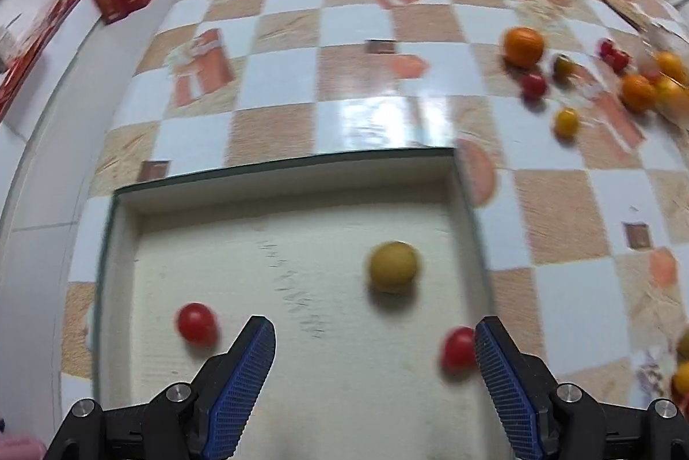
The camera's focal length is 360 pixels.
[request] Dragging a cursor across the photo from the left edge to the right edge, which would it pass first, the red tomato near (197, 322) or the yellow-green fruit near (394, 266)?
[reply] the red tomato
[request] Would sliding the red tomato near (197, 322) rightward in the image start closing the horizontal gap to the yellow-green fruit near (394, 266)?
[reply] yes
